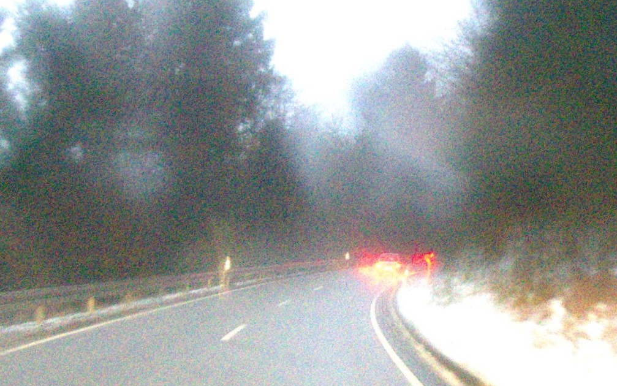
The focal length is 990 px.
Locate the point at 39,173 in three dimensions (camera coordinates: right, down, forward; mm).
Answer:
(-11987, -851, 44302)

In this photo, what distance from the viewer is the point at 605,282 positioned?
15744 millimetres

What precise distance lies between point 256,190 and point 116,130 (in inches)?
1003

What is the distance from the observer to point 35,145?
143 ft

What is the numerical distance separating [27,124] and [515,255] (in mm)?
28280

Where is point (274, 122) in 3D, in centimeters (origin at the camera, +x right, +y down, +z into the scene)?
(-232, -448, 6690)

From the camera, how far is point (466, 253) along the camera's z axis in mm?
32064

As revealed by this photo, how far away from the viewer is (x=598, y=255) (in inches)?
659

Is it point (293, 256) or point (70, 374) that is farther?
point (293, 256)

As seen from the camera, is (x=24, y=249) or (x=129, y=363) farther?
(x=24, y=249)

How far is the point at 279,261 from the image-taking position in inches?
3000

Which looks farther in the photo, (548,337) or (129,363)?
(548,337)

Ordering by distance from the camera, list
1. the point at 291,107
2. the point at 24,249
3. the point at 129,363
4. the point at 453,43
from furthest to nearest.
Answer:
the point at 291,107 → the point at 453,43 → the point at 24,249 → the point at 129,363

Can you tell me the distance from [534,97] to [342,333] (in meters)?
11.9

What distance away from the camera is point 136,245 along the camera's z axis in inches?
1752

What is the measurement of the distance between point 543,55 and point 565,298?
7997 millimetres

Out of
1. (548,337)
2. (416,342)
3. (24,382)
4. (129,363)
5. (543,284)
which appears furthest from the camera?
(543,284)

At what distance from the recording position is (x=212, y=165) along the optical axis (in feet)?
181

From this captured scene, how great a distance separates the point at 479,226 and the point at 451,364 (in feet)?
59.4

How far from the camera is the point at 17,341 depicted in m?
15.5

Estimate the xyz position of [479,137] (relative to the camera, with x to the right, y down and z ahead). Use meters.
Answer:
(6.78, -2.10, 39.43)

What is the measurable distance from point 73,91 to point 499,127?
17.7m

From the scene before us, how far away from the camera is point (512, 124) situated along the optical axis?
39.9m
